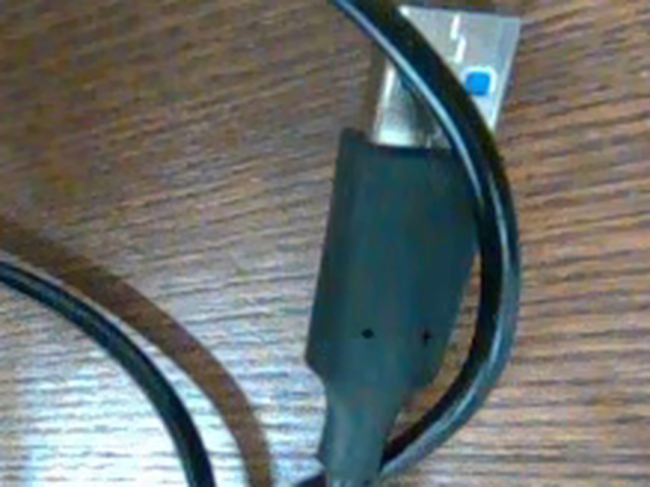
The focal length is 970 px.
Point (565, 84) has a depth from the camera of 10 centimeters.
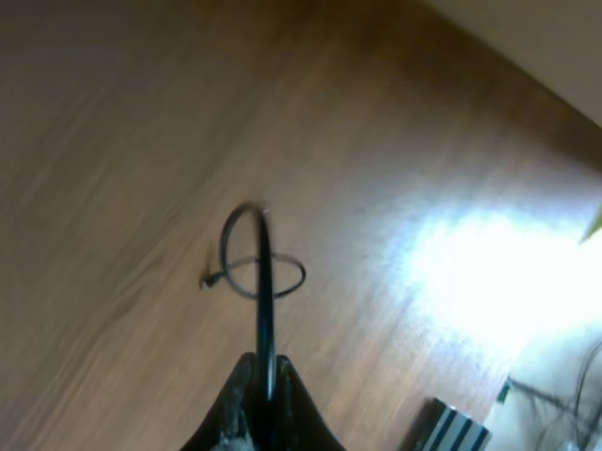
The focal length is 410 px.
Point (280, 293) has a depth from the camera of 41 centimeters.
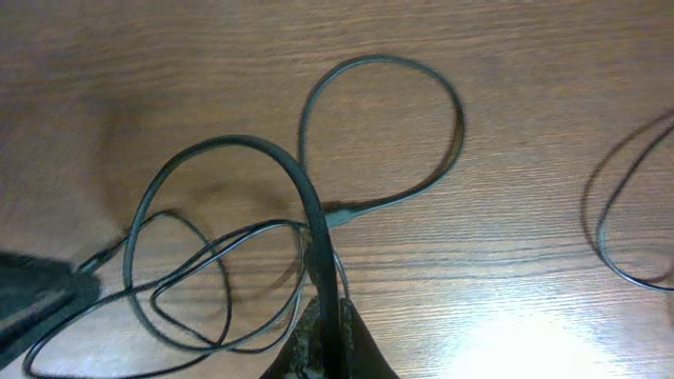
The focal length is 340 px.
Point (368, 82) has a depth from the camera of 26 centimeters.
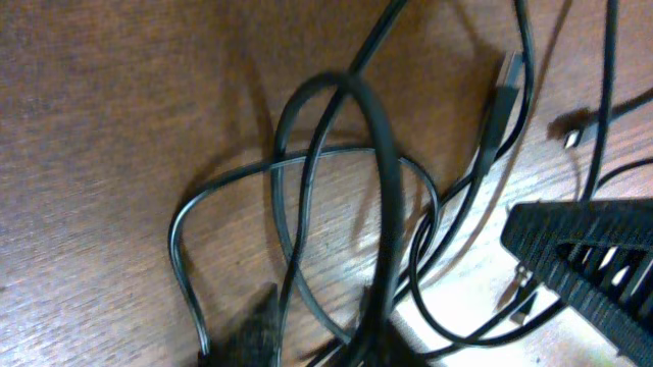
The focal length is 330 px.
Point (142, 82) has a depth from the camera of 9 centimeters.
